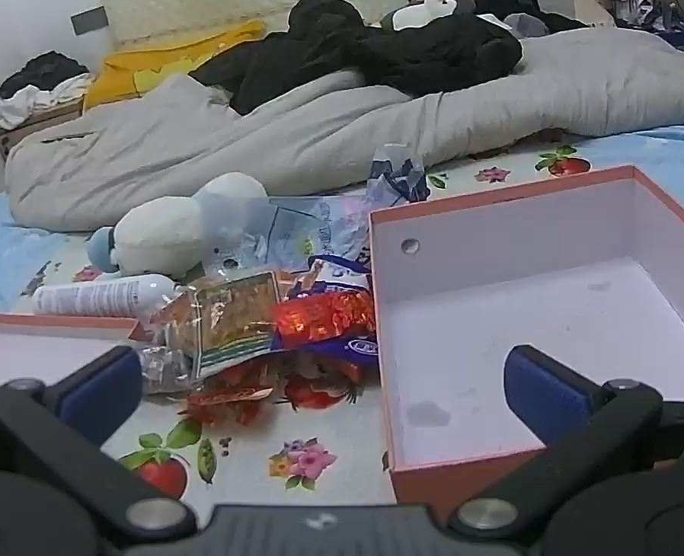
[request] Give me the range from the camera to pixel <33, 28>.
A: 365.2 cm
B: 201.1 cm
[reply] B
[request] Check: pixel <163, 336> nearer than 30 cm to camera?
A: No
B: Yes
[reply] A
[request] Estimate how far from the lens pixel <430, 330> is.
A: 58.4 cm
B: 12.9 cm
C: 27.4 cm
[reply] A
